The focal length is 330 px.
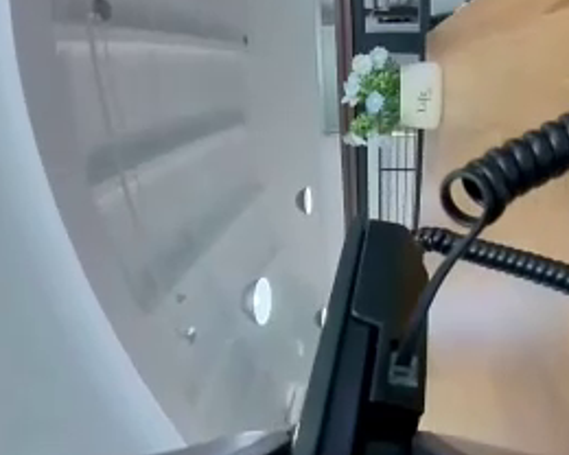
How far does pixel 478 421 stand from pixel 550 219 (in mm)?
248

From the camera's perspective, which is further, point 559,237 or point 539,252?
point 539,252

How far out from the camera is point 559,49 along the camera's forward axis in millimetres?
156

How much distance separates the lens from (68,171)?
1409 millimetres

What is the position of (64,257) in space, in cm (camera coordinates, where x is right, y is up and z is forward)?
(-101.9, -10.9, 144.5)

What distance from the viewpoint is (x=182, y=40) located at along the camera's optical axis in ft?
12.80

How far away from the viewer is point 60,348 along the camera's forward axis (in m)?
1.79

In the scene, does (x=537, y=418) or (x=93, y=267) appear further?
(x=93, y=267)

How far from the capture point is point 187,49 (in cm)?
397.2

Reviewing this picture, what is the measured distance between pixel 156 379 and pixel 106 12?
2699mm

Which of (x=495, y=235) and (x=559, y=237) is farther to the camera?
(x=495, y=235)

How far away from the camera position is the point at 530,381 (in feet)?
0.59

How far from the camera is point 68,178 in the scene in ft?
4.62

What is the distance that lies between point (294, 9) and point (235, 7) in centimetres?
89.9

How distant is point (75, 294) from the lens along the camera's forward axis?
1.54 meters

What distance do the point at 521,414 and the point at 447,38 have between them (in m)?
0.55

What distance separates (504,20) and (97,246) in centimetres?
175.0

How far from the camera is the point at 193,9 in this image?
158.96 inches

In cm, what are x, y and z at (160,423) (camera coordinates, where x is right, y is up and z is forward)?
(-85.7, -123.9, 193.3)

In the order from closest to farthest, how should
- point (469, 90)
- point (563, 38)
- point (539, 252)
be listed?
point (563, 38), point (539, 252), point (469, 90)

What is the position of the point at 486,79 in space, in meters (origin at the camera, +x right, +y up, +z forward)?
(0.205, 0.164, 0.300)

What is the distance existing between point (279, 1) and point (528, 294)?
5877mm

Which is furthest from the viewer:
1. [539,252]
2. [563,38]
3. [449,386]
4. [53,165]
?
[53,165]
